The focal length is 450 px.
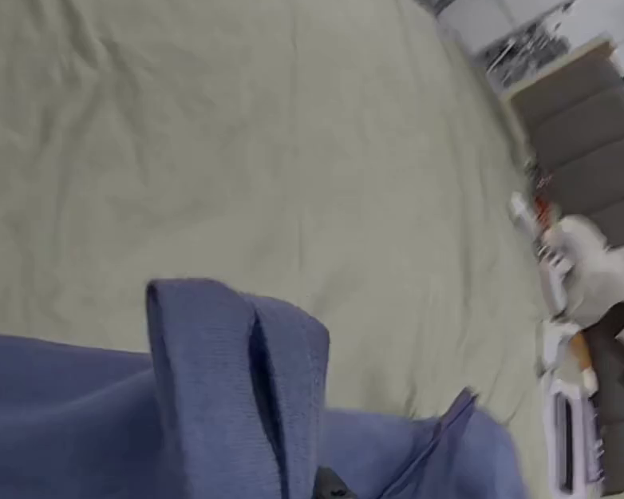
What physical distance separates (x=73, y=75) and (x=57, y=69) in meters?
0.01

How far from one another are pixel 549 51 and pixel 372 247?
4494 millimetres

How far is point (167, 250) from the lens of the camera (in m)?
0.23

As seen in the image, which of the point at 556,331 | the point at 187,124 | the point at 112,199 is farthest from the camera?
the point at 556,331

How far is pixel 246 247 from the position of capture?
0.27 meters

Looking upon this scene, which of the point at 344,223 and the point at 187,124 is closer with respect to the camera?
the point at 187,124

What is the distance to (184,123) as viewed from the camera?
0.27m

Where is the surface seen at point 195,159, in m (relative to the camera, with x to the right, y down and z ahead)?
(-0.071, -0.056, 0.267)

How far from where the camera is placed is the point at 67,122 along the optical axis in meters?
0.21

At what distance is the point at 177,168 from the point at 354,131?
227mm

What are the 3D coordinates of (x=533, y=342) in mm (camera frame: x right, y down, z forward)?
(324, 131, 602)

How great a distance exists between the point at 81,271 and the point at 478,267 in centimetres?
46.6

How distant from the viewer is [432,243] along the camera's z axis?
1.507 feet

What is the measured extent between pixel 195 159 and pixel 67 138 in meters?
0.08

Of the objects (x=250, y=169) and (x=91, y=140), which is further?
(x=250, y=169)

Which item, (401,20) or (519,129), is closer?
(401,20)

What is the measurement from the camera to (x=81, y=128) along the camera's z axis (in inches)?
8.47

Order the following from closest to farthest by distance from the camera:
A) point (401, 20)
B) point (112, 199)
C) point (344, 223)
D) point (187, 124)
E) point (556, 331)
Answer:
point (112, 199)
point (187, 124)
point (344, 223)
point (556, 331)
point (401, 20)

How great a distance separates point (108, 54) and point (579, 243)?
869 millimetres

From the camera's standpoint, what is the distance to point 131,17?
0.27 meters

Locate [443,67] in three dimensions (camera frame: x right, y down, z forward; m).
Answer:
(0.255, -0.351, 0.811)

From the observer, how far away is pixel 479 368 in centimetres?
44.1

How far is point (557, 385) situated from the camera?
626 millimetres
